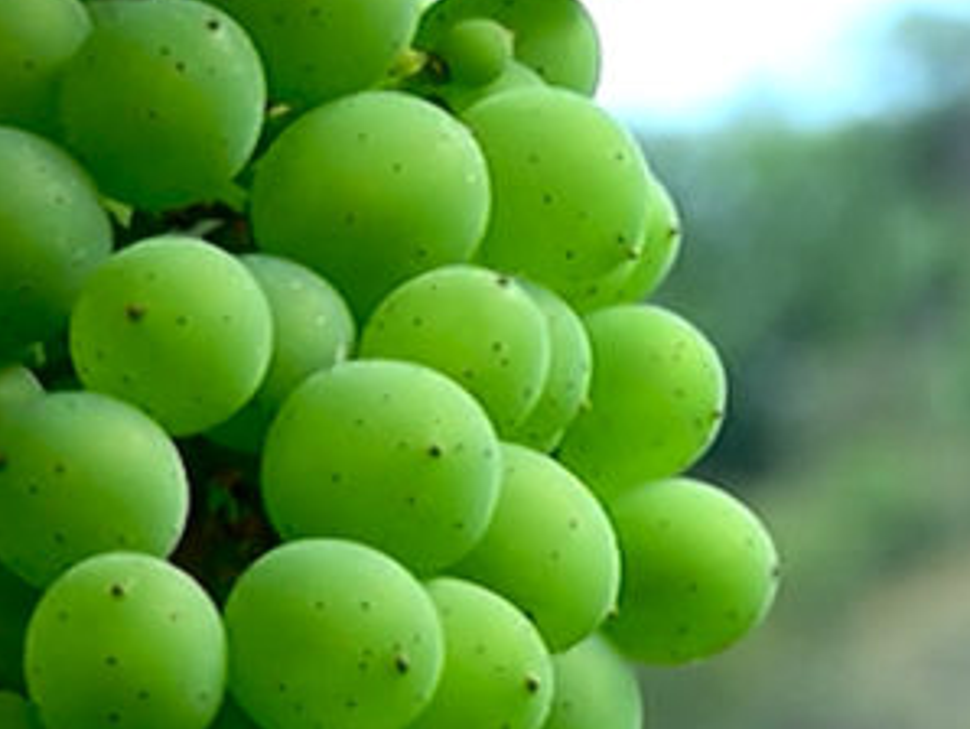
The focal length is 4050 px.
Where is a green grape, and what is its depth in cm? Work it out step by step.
Location: (382, 463)
Endpoints: (268, 437), (496, 486)
Span in the image = √((496 − 268)² + (486 − 437)²) = 233 px
Real span ≈ 1.4 cm
Depth = focal length × real span / span in the image = 4050 × 1.4 / 233 = 24.3 cm
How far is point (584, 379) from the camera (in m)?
0.266
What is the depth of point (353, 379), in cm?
24.9
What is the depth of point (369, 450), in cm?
24.5
